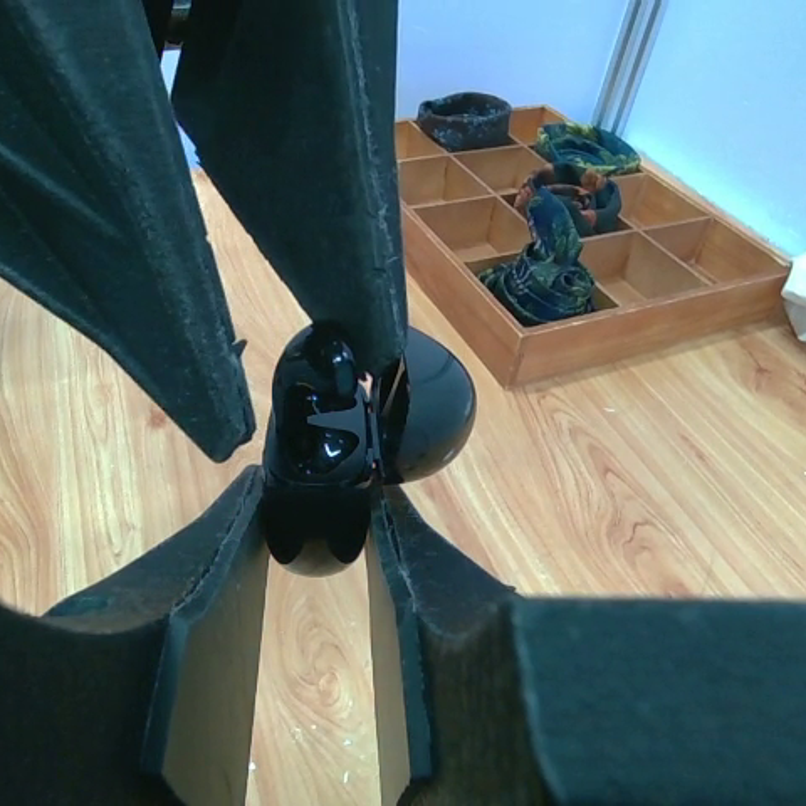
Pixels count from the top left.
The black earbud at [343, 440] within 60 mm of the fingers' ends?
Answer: yes
